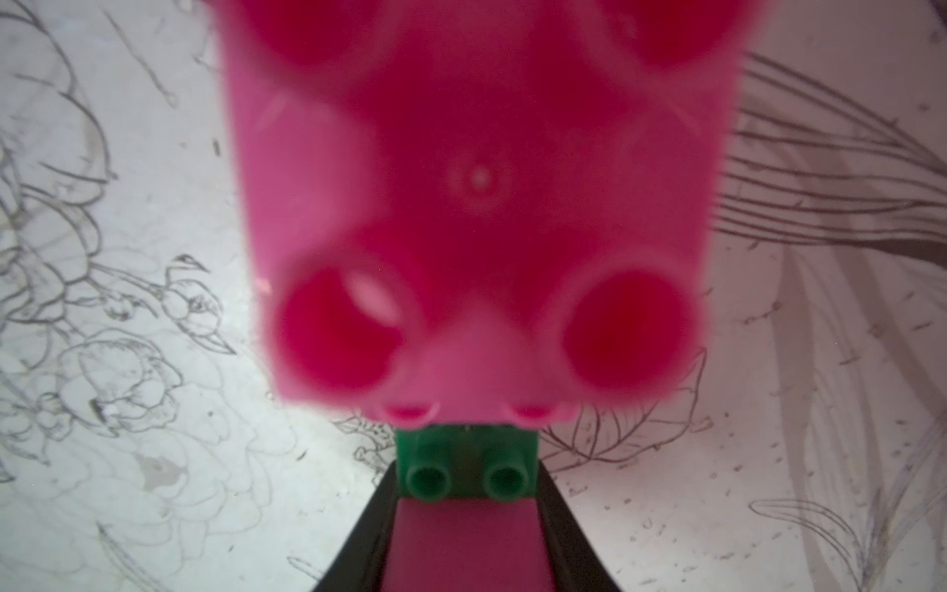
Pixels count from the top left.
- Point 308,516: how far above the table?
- 0 mm.
